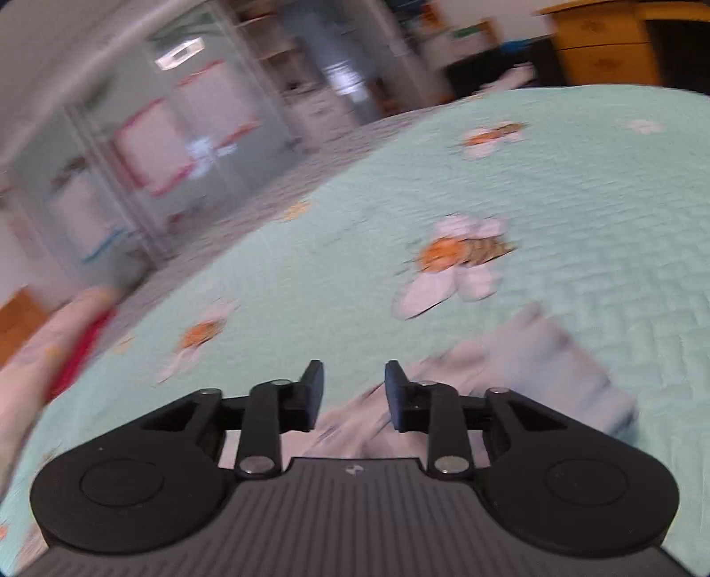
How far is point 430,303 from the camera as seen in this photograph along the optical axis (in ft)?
0.79

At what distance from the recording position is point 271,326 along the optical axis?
0.34 metres

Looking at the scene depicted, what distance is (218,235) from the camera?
1.10m

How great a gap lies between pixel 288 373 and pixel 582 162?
14.27 inches

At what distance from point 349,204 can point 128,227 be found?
2.27m

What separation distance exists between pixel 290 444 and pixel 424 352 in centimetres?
10.7

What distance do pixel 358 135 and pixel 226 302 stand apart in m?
0.97

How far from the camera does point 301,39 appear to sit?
237.1 centimetres

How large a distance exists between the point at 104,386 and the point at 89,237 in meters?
2.14

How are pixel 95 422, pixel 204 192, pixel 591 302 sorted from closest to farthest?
pixel 591 302, pixel 95 422, pixel 204 192

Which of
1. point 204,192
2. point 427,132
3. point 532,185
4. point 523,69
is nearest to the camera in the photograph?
point 532,185

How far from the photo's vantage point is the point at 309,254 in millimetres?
452

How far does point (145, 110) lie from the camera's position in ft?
5.73

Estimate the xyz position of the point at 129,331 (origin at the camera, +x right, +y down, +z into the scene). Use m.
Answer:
(-0.624, 0.114, 0.746)

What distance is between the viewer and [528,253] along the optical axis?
22.3cm

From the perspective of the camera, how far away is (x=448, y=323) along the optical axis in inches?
8.48

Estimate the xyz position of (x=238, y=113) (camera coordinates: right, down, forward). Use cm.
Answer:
(-84.2, -125.6, 201.2)

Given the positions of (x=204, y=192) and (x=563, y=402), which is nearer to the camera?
(x=563, y=402)

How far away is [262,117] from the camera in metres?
2.08

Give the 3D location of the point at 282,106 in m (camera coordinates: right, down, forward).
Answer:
(-0.536, -1.314, 2.072)

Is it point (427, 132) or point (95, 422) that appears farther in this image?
point (427, 132)

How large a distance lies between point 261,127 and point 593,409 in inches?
97.10

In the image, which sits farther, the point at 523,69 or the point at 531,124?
the point at 523,69
